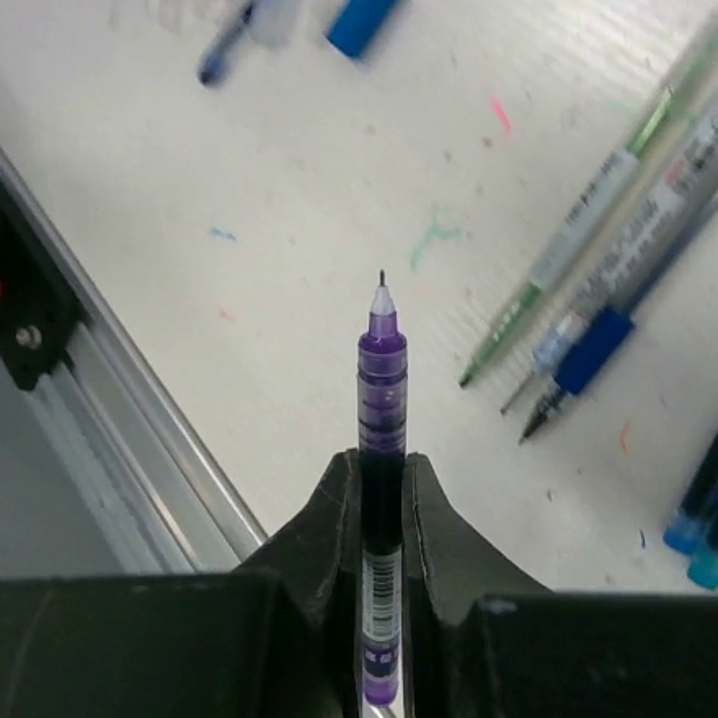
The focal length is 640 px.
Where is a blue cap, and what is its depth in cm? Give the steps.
Pixel: (609, 330)
Edges: (563, 388), (621, 313)
Size in the image = sqrt((621 - 563)^2 + (388 - 313)^2) = 95 px
True size: about 2.9 cm
Depth = focal length * true size / size in the image = 640 * 2.9 / 95 = 19.5 cm
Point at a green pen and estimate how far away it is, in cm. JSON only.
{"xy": [616, 175], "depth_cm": 19.1}
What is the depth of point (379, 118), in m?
0.245
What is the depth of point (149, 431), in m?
0.323
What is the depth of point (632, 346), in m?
0.198
